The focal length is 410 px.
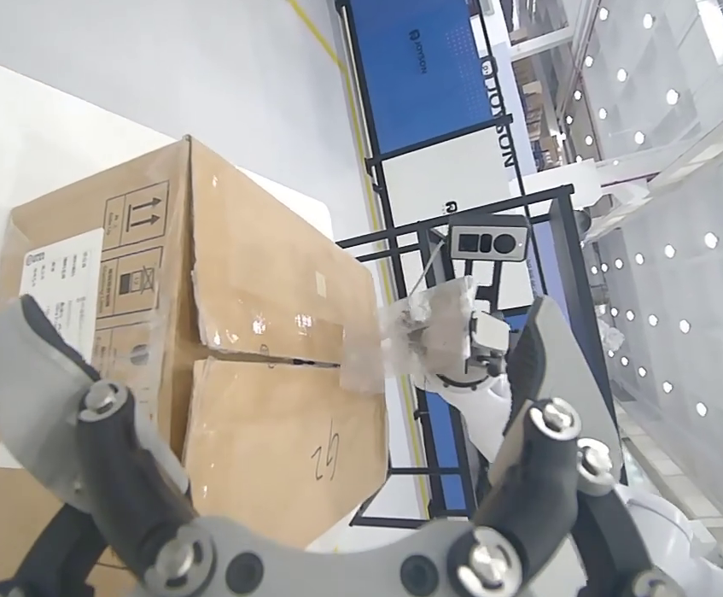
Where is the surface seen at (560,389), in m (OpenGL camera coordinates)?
(0.048, -0.022, -0.101)

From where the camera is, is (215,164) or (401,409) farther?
(401,409)

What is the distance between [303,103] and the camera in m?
2.320

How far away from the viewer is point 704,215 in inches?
183.72

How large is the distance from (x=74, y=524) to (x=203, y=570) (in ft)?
0.149

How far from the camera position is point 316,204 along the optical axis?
777 millimetres

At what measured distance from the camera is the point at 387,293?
327.0 centimetres

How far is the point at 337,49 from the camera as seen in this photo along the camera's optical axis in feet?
9.965

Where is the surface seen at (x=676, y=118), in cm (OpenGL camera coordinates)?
(333.7, 190.0, -429.1)

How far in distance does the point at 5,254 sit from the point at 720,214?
594.8 cm

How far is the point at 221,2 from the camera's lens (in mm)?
1659

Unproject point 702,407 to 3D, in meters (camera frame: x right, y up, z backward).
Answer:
(4.166, -1.332, -5.064)

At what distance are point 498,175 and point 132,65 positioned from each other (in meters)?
2.467

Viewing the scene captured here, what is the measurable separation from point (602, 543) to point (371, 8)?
396.8 centimetres

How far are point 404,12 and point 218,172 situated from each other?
3655 mm

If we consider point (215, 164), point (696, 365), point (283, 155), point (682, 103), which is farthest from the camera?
point (696, 365)

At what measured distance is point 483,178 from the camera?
9.790ft

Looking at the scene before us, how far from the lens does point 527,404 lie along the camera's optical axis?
0.300ft

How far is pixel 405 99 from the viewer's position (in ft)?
10.315

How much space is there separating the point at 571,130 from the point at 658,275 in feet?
7.287

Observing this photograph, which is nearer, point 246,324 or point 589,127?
point 246,324

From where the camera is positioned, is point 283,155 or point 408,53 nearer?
point 283,155

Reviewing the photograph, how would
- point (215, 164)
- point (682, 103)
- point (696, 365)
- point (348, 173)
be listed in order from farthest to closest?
point (696, 365), point (682, 103), point (348, 173), point (215, 164)
